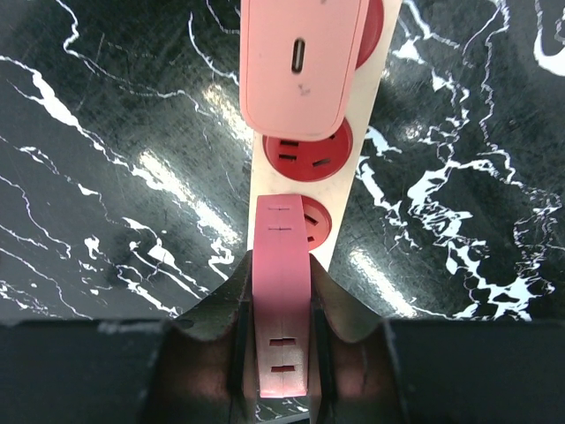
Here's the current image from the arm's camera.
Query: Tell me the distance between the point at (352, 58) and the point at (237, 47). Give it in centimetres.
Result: Around 8.5 centimeters, point to point.
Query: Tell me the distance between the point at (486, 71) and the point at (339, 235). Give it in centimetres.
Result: Around 11.3 centimeters, point to point.
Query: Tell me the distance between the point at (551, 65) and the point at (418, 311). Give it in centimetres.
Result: Around 17.5 centimeters, point to point.
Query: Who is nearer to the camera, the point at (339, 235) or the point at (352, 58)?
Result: The point at (352, 58) is closer to the camera.
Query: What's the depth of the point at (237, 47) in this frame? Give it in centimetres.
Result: Somewhere near 14.8 centimeters.
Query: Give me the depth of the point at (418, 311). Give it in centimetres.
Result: About 25.5 centimeters from the camera.
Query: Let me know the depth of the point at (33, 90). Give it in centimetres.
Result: Approximately 16.8 centimeters.
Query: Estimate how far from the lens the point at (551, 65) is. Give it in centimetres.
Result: It's roughly 14.4 centimeters from the lens.
